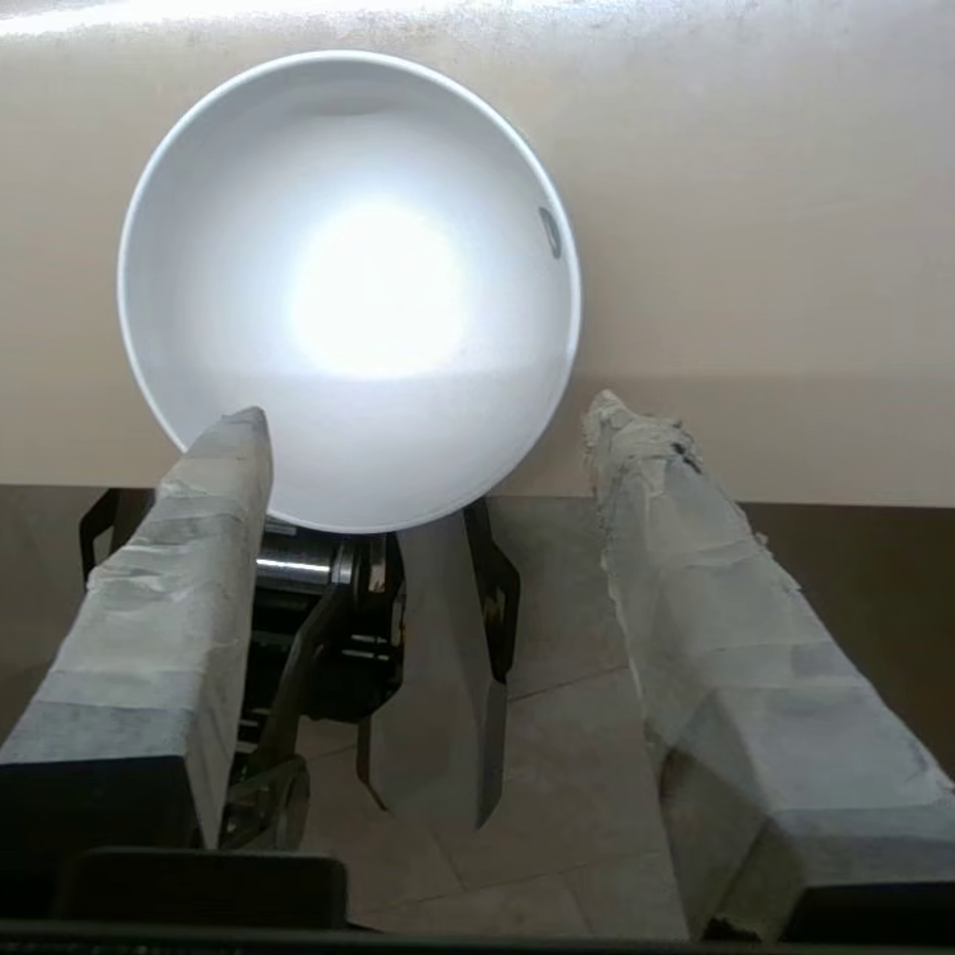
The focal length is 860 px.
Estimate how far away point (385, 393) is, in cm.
25.4
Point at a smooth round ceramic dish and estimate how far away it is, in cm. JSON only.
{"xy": [348, 280], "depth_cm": 25.4}
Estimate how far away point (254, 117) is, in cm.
21.3
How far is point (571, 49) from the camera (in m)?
0.236
